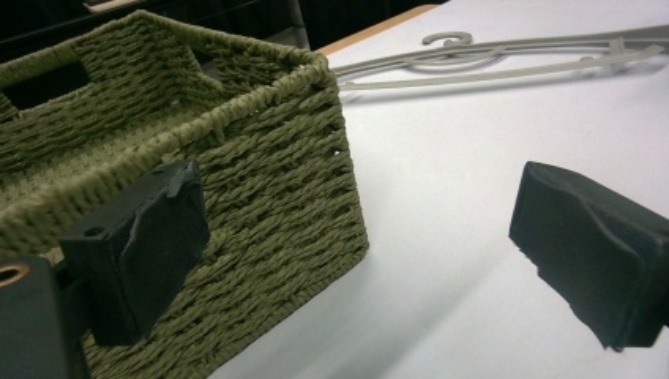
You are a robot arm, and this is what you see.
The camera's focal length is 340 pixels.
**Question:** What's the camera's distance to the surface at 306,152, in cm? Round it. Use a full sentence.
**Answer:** The z-distance from the camera to the surface at 306,152 is 15cm.

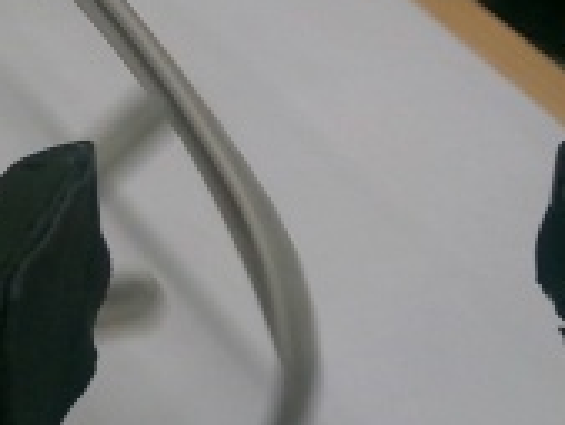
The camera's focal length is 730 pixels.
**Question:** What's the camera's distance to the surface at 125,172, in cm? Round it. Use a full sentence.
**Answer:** The z-distance from the camera to the surface at 125,172 is 30cm.

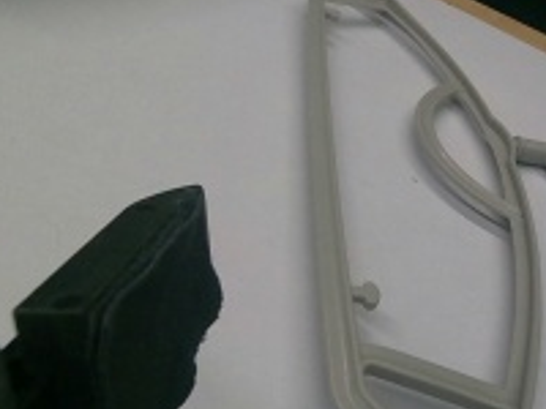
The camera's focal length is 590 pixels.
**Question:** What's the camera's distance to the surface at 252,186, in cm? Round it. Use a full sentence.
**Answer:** The z-distance from the camera to the surface at 252,186 is 25cm.

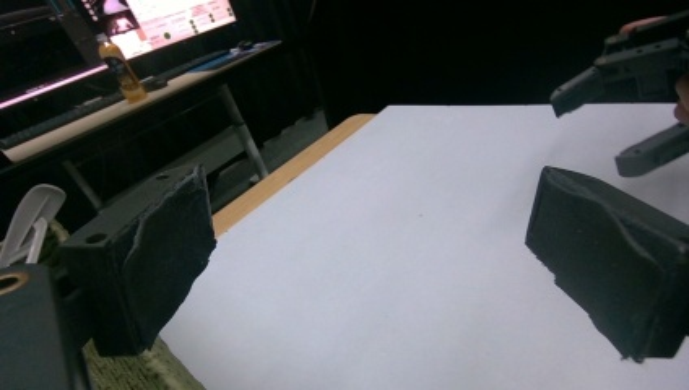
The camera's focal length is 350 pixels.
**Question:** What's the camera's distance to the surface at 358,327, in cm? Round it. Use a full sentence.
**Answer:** The z-distance from the camera to the surface at 358,327 is 29cm.

